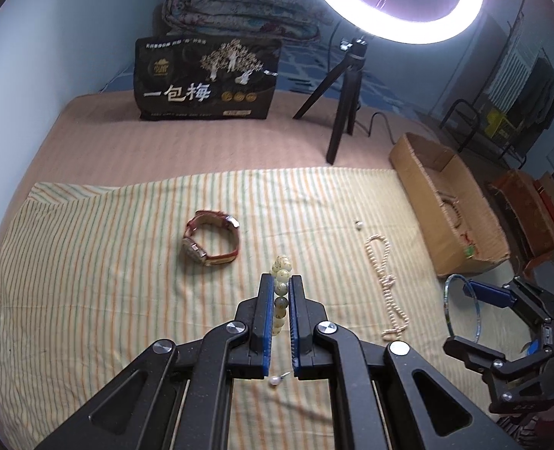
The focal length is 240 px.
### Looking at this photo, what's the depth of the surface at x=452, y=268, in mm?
Approx. 240 mm

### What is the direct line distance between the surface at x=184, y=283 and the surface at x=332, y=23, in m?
Approx. 1.180 m

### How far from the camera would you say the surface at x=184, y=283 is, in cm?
Approx. 20.7 cm

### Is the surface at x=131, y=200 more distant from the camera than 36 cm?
Nope

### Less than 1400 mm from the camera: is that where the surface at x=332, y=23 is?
Yep

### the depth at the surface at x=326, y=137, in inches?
Approx. 15.7 in

